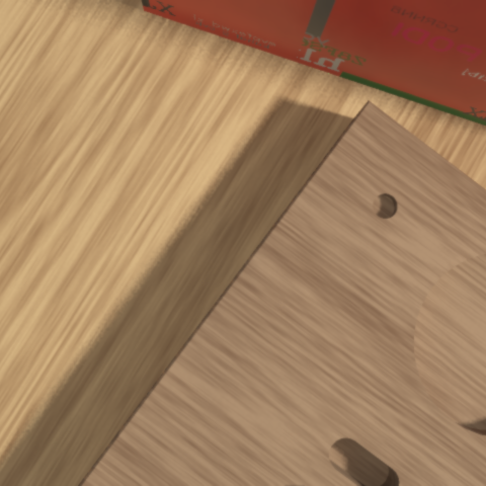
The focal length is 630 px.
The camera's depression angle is 86 degrees.
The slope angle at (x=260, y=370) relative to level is 0 degrees.
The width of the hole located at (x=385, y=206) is 0.7 centimetres.
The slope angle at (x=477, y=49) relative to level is 90 degrees.
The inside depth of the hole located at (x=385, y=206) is 0.3 centimetres.
